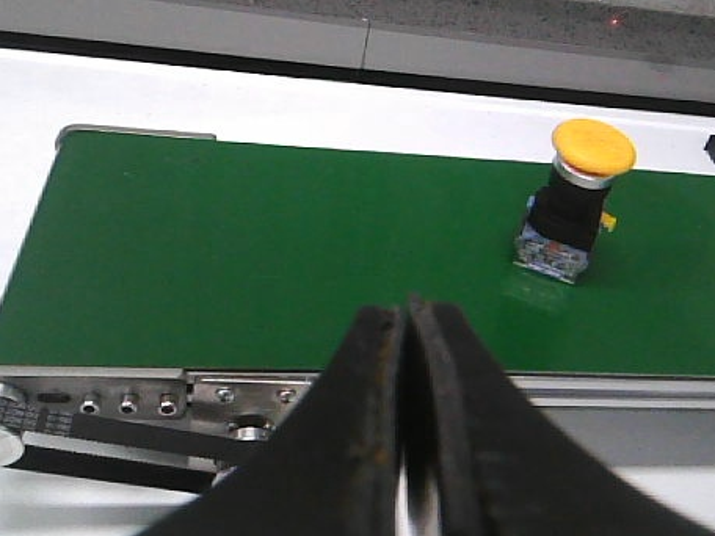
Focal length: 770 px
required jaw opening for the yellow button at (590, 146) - 3.8 centimetres
